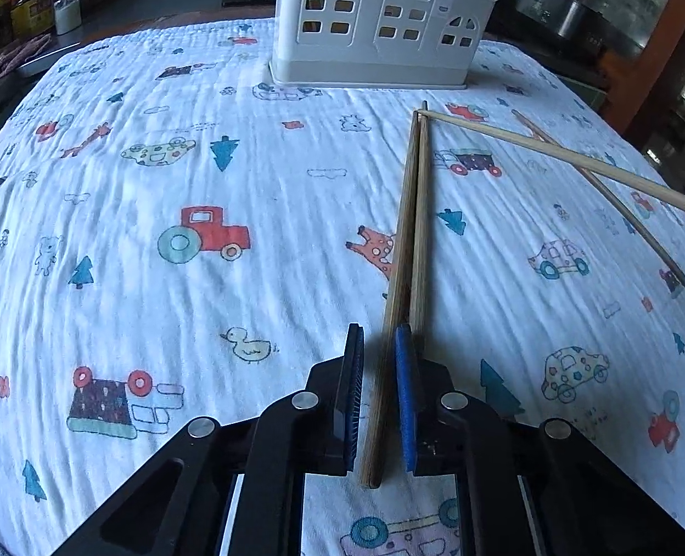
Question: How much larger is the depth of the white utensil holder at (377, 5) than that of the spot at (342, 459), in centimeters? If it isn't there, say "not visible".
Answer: 12.4 cm.

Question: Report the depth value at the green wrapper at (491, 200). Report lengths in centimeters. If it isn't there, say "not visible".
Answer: not visible

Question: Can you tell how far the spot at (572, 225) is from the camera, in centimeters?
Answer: 19.4 cm.

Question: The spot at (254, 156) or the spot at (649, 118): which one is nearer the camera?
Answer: The spot at (254, 156).

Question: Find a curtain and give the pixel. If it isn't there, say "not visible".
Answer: not visible

